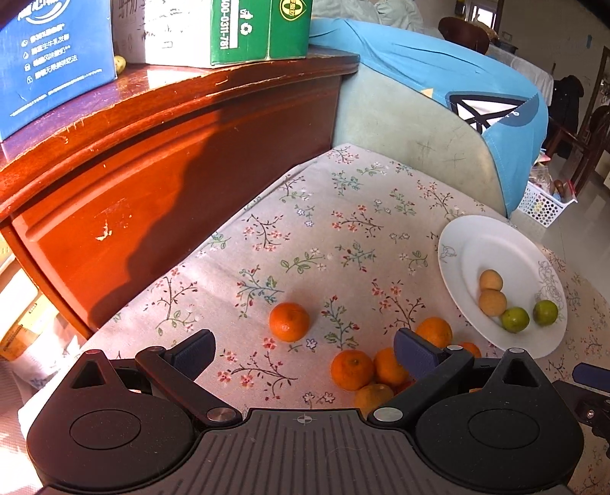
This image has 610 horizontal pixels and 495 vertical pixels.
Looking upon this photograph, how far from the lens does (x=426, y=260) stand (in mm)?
296

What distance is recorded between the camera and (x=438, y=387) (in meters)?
0.069

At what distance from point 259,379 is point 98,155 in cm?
20.2

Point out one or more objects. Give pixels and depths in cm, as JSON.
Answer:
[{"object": "lone orange", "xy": [289, 322], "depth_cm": 21.3}, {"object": "wooden cabinet", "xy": [153, 171], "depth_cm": 20.1}]

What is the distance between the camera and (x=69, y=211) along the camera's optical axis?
0.148 metres

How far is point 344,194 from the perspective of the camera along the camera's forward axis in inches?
13.91

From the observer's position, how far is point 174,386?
2.70 inches

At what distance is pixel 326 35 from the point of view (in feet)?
1.120

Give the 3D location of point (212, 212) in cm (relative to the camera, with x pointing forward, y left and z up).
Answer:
(28.9, 10.0, 5.4)

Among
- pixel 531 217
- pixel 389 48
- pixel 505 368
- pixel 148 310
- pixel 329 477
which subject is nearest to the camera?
pixel 329 477

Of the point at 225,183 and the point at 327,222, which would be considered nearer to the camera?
the point at 225,183

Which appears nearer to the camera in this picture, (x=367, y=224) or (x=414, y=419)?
(x=414, y=419)

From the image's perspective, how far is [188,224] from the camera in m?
0.266

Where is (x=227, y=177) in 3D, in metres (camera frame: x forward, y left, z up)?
(0.283, 0.082, 0.091)

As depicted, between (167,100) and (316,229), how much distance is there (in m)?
0.203

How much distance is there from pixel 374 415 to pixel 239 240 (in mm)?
251

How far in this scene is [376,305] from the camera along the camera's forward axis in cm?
25.6

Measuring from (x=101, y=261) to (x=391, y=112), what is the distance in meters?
0.415
